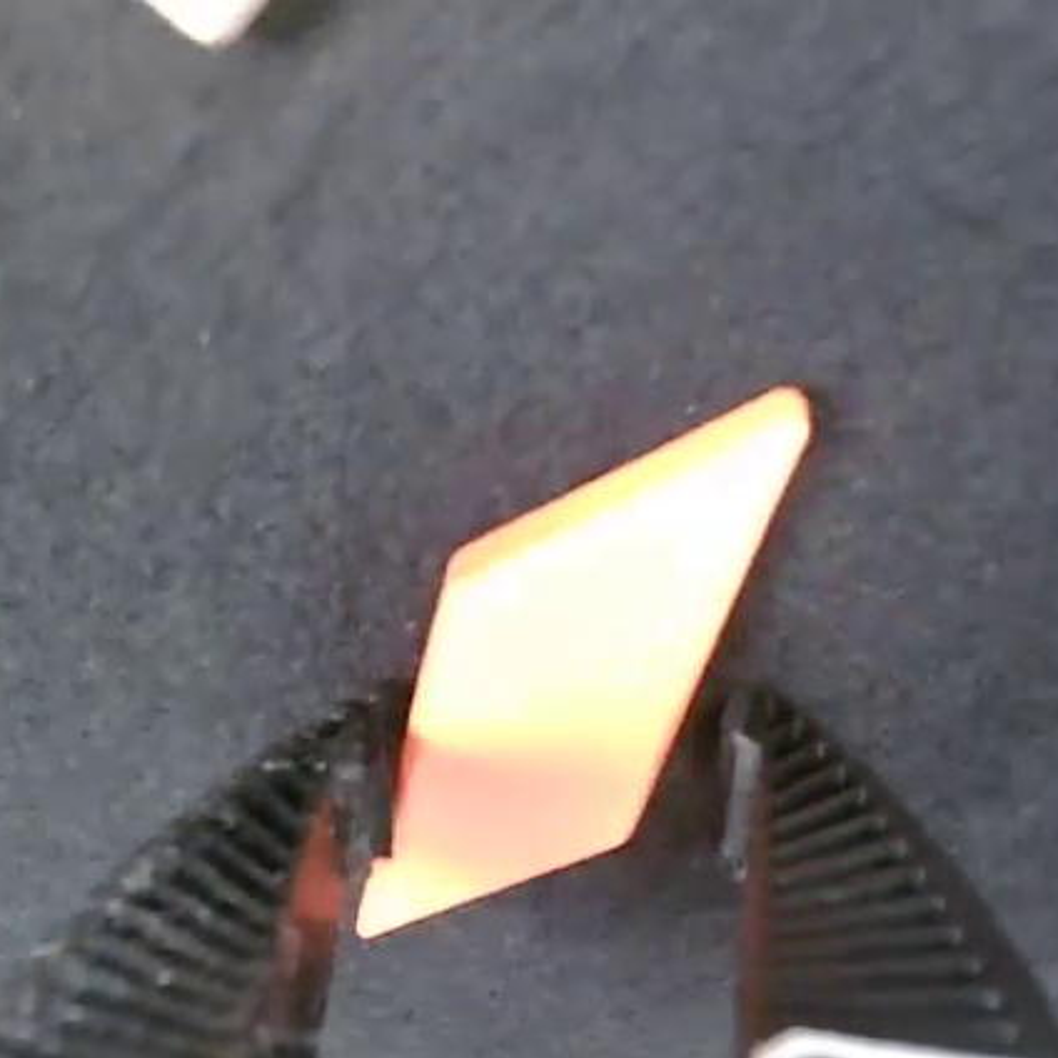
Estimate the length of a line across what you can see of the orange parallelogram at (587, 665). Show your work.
Actual size ≈ 2.7 cm
Edges: (437, 598), (687, 711)
Size in pixels = sqrt((687 - 437)^2 + (711 - 598)^2) = 274 px
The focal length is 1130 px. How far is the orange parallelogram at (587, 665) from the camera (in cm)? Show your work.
Distance from the camera = focal length * actual size / size in pixels = 1130 * 2.7 / 274 = 11.1 cm
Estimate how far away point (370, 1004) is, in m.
0.146
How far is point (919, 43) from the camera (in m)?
0.085
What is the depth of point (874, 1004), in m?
0.084
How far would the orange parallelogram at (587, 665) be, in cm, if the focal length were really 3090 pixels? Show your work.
Distance from the camera = focal length * actual size / size in pixels = 3090 * 2.7 / 274 = 30.4 cm
